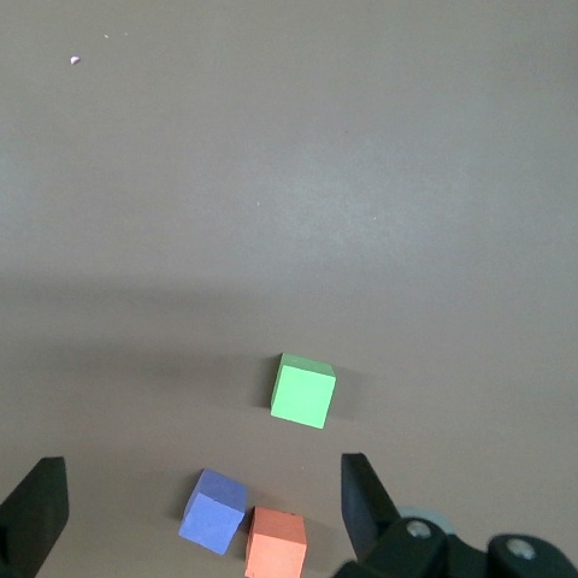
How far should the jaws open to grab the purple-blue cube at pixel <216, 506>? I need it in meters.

Around 0.063 m across.

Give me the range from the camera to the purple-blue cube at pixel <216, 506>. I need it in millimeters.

About 527 mm from the camera.

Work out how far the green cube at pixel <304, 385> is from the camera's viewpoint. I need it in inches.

Somewhere near 20.1 in.

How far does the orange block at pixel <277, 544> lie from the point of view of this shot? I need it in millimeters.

Roughly 532 mm.

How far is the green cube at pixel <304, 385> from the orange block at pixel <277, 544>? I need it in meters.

0.191 m

